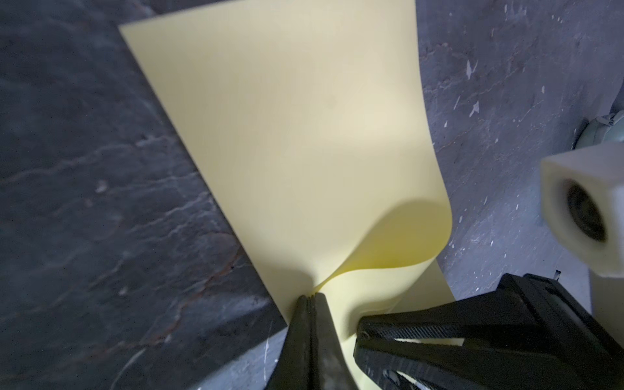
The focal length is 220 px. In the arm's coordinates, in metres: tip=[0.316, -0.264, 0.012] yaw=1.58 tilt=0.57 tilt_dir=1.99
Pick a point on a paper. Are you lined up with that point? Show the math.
Paper: at (287, 85)
Going straight down, the gripper lands at: (305, 305)
Gap right in the image: about -0.008 m
Gap up in the image: about 0.084 m
Image right, in the arm's axes = (cos(yaw), sin(yaw)) = (cos(1.58), sin(1.58)) = (-0.009, 1.000)
Image up, in the arm's axes = (-sin(yaw), cos(yaw)) = (-1.000, -0.009)
Move = gap right * image right + gap up * image up = -0.008 * (-0.009, 1.000) + 0.084 * (-1.000, -0.009) = (-0.084, -0.009) m
Target = tip + move = (0.316, -0.264) + (-0.084, -0.009) = (0.232, -0.273) m
Distance to move = sqrt((-0.084)^2 + (-0.009)^2) = 0.084 m
Lined up (within 0.02 m)? 0.084 >= 0.02, so no
